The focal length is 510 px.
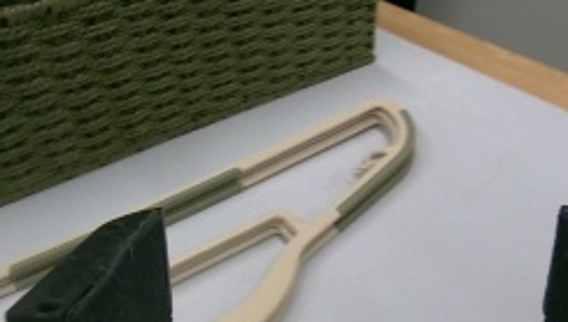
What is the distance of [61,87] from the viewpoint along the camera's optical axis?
1.118 ft

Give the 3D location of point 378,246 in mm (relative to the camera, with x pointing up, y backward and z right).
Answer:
(-51, -298, 57)

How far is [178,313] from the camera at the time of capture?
271mm

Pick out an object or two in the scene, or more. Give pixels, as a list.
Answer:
- hanger (287, 241)

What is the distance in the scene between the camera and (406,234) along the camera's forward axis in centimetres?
30.4

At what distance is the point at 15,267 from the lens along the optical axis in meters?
0.298

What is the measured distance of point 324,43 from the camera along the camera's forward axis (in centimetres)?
44.3

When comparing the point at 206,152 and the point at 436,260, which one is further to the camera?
the point at 206,152

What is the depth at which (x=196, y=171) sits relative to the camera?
371 mm

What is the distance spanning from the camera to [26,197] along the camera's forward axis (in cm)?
36.0

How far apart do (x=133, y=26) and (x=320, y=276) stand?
0.675 ft

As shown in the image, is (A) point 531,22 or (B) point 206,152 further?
(A) point 531,22

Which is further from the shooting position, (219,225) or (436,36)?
(436,36)

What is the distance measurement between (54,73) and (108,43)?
3.9cm

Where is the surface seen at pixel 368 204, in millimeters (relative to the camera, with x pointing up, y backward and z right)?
(-28, -325, 55)

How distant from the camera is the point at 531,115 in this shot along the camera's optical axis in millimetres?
397

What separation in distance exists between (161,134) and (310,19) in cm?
15.2

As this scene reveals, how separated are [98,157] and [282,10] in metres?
0.178
